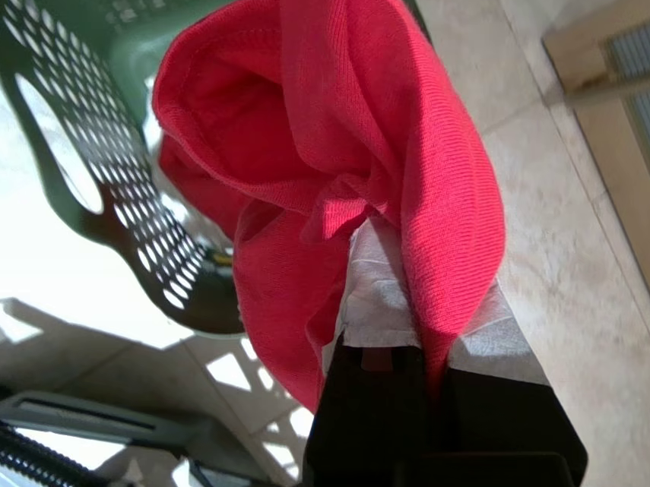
For the green laundry basket seen at x=83, y=113 versus the spot at x=588, y=332, the deeper object is the spot at x=588, y=332.
The distance from the camera to the spot at x=585, y=153 is 78.0 cm.
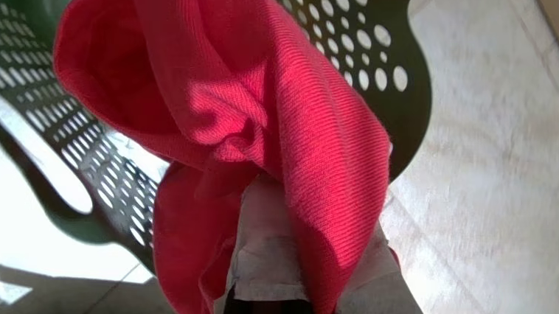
For the spot at x=557, y=258 versus the green laundry basket seen at x=372, y=29, the deeper object is the spot at x=557, y=258.
The distance from the camera to the spot at x=58, y=246 is 61.7 cm.
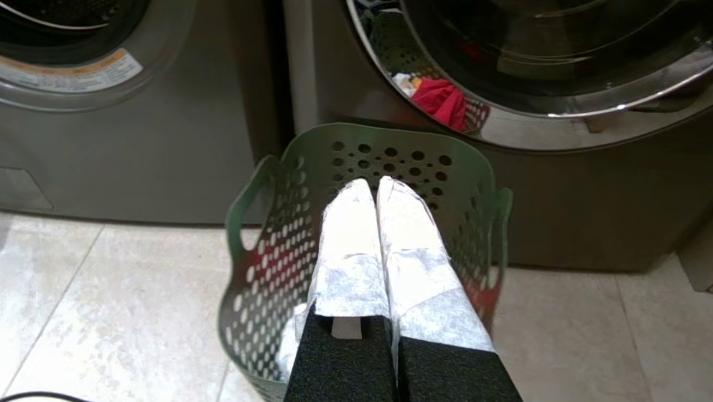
For the basket seen at x=278, y=238 versus the spot at x=564, y=251, the deeper object is the spot at x=564, y=251.
The distance from the camera to the spot at x=140, y=299 is 80.8 cm.
